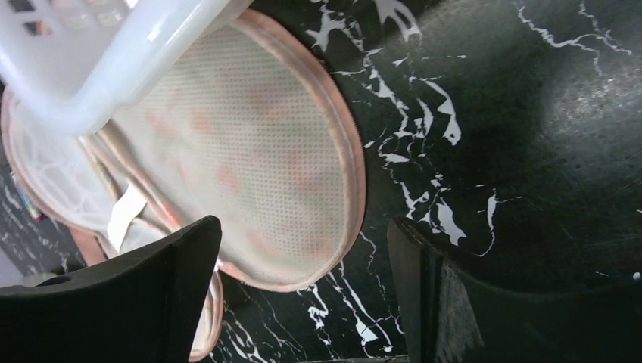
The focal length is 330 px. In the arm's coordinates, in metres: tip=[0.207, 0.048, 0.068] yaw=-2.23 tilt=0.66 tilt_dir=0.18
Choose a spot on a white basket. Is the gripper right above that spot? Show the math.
White basket: at (90, 51)
Where the gripper would land: (351, 179)
Error right in the image ~ -0.096 m
Error up in the image ~ 0.071 m
Image right, in the arm's axes = (cos(yaw), sin(yaw)) = (cos(-2.23), sin(-2.23)) = (-0.612, -0.790)
Image up, in the arm's axes = (-sin(yaw), cos(yaw)) = (0.790, -0.612)
Move = error right * image right + error up * image up = -0.096 * (-0.612, -0.790) + 0.071 * (0.790, -0.612) = (0.115, 0.032) m
New position = tip + move = (0.207, 0.048) + (0.115, 0.032) = (0.322, 0.080) m
Length of the move = sqrt(0.115**2 + 0.032**2) = 0.119 m
Lined up (within 0.02 m)? 0.119 >= 0.02, so no
